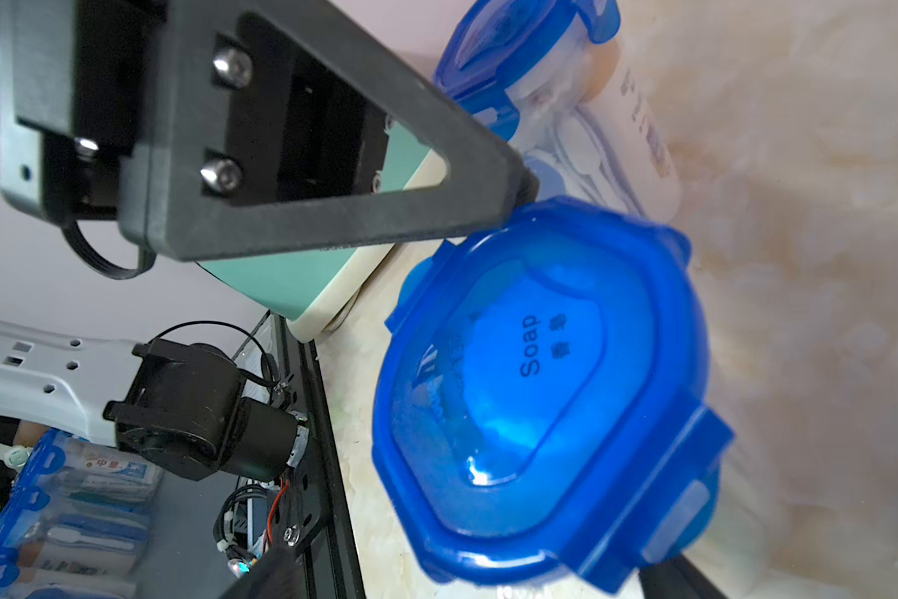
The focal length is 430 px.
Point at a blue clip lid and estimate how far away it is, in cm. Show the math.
Pixel: (540, 406)
Opposite edges: (542, 584), (567, 197)
Apparent size = √((567 − 542)² + (584 − 197)²) = 388 px
Real size ≈ 7.9 cm
Distance from the camera = focal length × real size / apparent size = 430 × 7.9 / 388 = 8.8 cm
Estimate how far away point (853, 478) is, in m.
0.162
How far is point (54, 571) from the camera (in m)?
0.484
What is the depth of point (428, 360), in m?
0.113
